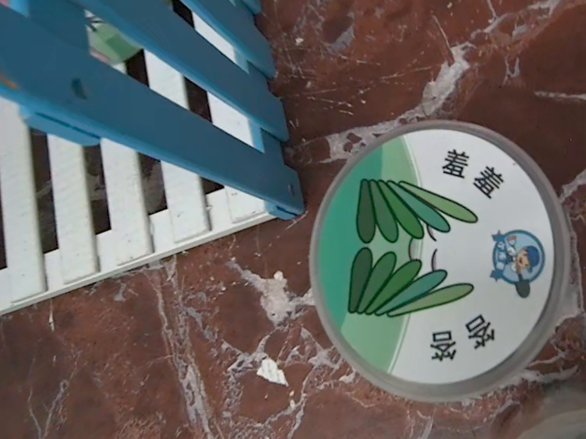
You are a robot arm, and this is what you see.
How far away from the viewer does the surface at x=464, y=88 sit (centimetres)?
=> Approx. 25.0 cm.
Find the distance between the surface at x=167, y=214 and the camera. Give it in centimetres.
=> Approx. 29.0 cm.
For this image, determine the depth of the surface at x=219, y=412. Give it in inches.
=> Approx. 11.1 in.
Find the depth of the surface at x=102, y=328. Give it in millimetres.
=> Approx. 317 mm.
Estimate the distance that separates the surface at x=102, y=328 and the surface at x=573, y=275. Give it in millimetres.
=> Approx. 243 mm.
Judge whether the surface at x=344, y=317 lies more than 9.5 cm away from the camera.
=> Yep.
